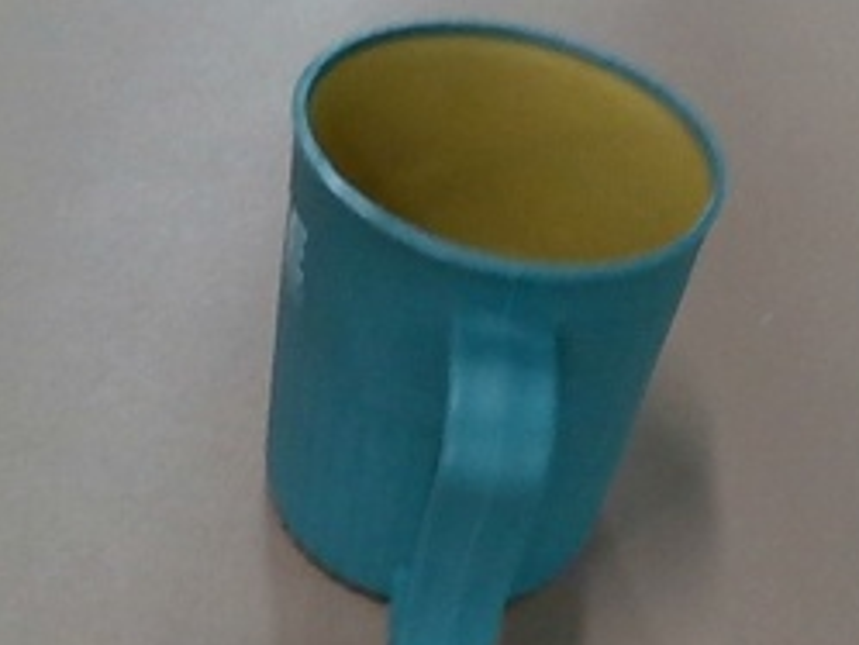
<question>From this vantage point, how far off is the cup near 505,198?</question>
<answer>roughly 28.7 centimeters</answer>
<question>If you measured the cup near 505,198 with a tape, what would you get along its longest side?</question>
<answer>roughly 11.7 centimeters</answer>
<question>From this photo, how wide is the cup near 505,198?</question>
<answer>roughly 6.9 centimeters</answer>
